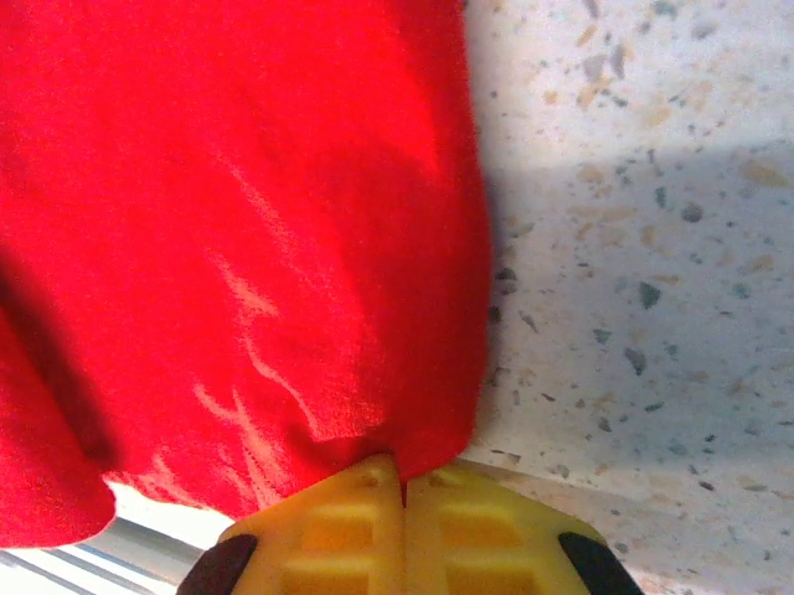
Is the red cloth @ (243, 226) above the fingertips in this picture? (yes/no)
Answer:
yes
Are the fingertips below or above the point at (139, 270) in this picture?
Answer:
below
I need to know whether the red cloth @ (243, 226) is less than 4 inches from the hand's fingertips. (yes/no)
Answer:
yes
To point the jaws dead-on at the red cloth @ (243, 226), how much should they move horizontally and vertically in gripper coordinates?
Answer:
1.0 inches to the left, 1.9 inches up
